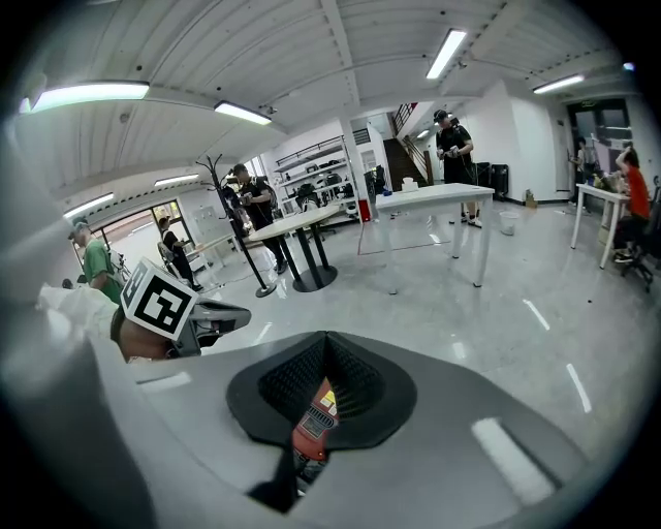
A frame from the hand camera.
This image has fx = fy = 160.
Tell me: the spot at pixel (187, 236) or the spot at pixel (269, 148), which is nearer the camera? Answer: the spot at pixel (269, 148)
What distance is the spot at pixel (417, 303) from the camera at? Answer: 1.03 m
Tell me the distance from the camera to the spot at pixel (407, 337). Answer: 0.83 m
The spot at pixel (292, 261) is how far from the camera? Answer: 1.74 m
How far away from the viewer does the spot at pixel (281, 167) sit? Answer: 3.26 m
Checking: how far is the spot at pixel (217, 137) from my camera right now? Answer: 2.27 m
